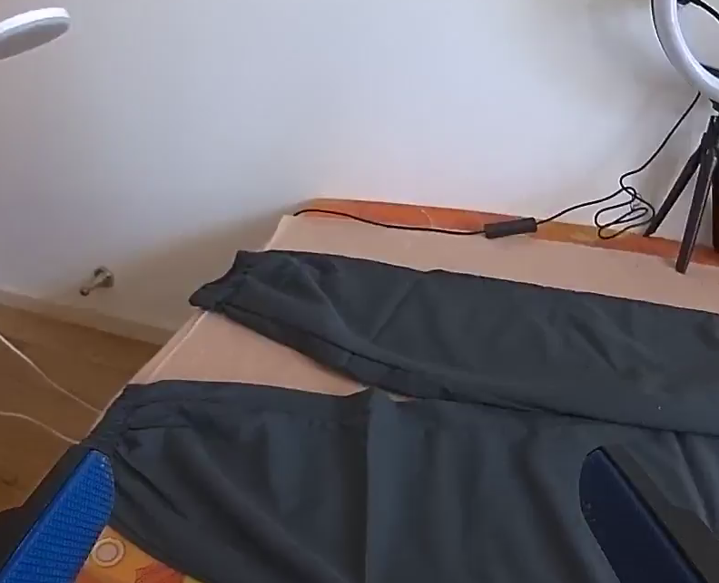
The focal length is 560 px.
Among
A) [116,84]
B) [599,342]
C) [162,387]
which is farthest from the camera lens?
[116,84]

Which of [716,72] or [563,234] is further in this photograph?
[563,234]

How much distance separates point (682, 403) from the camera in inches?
15.89

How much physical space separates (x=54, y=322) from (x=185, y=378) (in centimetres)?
89.1

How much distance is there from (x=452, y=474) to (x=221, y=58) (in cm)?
70.3

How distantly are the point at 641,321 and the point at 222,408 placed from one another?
16.50 inches

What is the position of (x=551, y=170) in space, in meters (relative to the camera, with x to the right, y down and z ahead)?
(0.271, -0.169, 0.740)

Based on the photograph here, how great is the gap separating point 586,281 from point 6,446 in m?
0.960

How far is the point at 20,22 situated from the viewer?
0.356 metres

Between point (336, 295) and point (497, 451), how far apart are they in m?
0.251

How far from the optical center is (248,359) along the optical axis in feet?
1.620

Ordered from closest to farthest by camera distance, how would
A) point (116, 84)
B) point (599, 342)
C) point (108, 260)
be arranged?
1. point (599, 342)
2. point (116, 84)
3. point (108, 260)

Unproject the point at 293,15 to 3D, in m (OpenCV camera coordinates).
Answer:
(-0.093, -0.397, 0.729)

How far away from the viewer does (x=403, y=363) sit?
1.509ft

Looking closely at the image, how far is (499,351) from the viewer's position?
49.1 centimetres

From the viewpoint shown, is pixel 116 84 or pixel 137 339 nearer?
pixel 116 84

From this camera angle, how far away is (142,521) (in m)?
0.321

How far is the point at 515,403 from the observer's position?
0.419m

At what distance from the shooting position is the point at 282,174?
0.857 metres

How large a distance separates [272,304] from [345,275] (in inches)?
4.07

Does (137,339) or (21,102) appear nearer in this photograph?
(21,102)

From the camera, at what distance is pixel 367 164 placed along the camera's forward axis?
2.665ft

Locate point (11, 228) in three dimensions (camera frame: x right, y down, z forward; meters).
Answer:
(-0.800, -0.142, 1.098)
